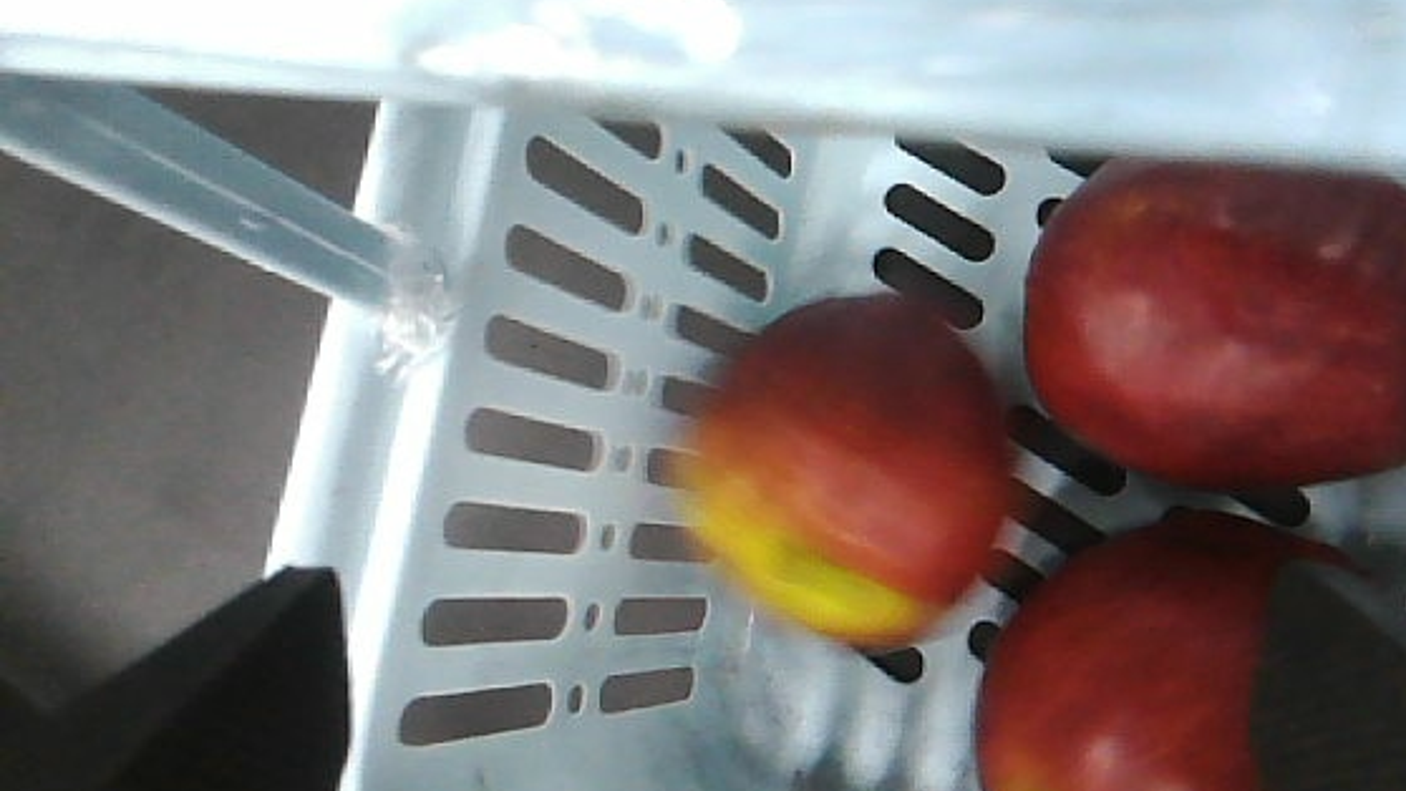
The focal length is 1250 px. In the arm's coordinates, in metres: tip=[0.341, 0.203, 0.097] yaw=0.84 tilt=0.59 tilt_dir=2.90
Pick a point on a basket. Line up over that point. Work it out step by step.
Basket: at (631, 787)
Going straight down, the gripper lands at: (1026, 590)
Error right in the picture ~ -0.078 m
Error up in the picture ~ -0.040 m
Picture right, in the arm's axes = (cos(yaw), sin(yaw)) = (cos(0.84), sin(0.84)) = (0.667, 0.745)
Picture up, in the arm's axes = (-sin(yaw), cos(yaw)) = (-0.745, 0.667)
Move = error right * picture right + error up * picture up = -0.078 * (0.667, 0.745) + (-0.040) * (-0.745, 0.667) = (-0.022, -0.085) m
Goal = tip + move = (0.341, 0.203) + (-0.022, -0.085) = (0.319, 0.118) m
Distance to move = sqrt((-0.022)**2 + (-0.085)**2) = 0.088 m
Already lined up (within 0.02 m)? 0.088 >= 0.02, so no
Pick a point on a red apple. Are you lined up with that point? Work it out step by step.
Red apple: at (1117, 694)
Going straight down, the gripper lands at: (1026, 590)
Error right in the picture ~ 0.023 m
Error up in the picture ~ -0.017 m
Picture right, in the arm's axes = (cos(yaw), sin(yaw)) = (cos(0.84), sin(0.84)) = (0.667, 0.745)
Picture up, in the arm's axes = (-sin(yaw), cos(yaw)) = (-0.745, 0.667)
Move = error right * picture right + error up * picture up = 0.023 * (0.667, 0.745) + (-0.017) * (-0.745, 0.667) = (0.028, 0.006) m
Goal = tip + move = (0.341, 0.203) + (0.028, 0.006) = (0.369, 0.209) m
Distance to move = sqrt(0.028**2 + 0.006**2) = 0.029 m
Lined up (within 0.02 m)? 0.029 >= 0.02, so no
